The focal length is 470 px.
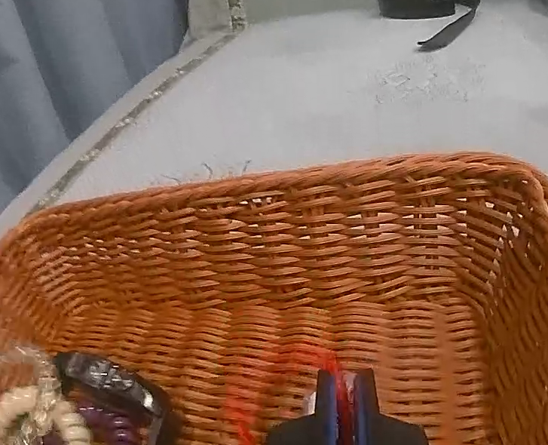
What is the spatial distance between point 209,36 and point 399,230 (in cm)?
85.0

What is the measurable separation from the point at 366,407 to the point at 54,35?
0.765 metres

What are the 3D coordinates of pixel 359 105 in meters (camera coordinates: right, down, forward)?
(0.075, -0.108, 0.412)

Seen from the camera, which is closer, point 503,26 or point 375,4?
point 503,26

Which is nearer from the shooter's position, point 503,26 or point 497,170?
point 497,170

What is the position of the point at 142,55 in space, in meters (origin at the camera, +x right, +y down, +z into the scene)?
(-0.277, -0.343, 0.886)

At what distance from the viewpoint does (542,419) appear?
0.115 metres

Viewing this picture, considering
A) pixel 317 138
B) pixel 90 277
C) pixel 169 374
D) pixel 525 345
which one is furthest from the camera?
pixel 317 138

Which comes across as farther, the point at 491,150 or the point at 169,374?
the point at 491,150

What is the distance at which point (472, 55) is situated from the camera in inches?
19.00

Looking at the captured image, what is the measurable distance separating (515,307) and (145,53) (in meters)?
0.910

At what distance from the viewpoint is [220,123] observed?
1.513ft

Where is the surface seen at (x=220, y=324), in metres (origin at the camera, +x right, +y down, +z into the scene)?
(-0.026, 0.048, 0.216)

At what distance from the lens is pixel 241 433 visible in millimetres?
166

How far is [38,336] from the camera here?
9.39 inches

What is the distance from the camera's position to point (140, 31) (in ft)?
2.908

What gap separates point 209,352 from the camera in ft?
0.667

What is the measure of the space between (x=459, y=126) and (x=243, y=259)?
226 millimetres

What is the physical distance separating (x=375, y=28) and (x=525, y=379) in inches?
25.28

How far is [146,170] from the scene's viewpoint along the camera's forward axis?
41.8 cm

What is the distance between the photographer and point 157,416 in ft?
0.484

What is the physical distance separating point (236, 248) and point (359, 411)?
0.129 m

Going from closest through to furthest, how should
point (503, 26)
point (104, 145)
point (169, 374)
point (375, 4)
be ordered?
point (169, 374), point (104, 145), point (503, 26), point (375, 4)
